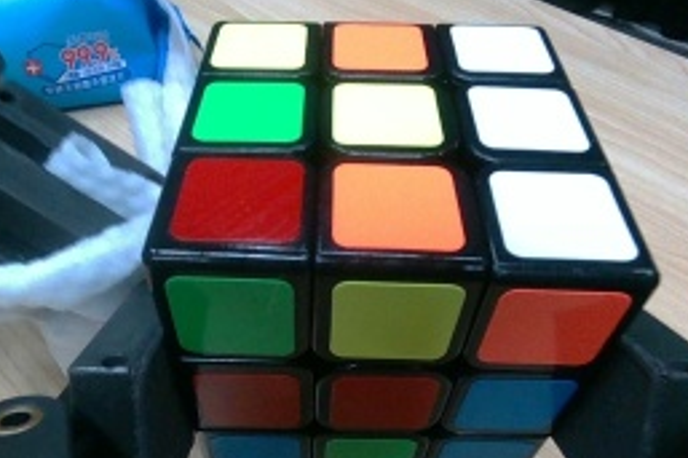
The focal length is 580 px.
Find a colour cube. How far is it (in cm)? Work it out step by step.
Location: (402, 271)
Endpoints: (145, 246), (646, 253)
Size in the image = √((646 − 145)² + (253 − 246)²) = 501 px
Physical size ≈ 5.6 cm
Depth = focal length × physical size ÷ size in the image = 580 × 5.6 ÷ 501 = 6.5 cm
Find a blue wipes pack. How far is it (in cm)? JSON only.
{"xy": [70, 20], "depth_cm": 23.8}
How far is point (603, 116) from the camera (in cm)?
30.8
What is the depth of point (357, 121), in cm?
7.8
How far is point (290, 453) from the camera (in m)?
0.094
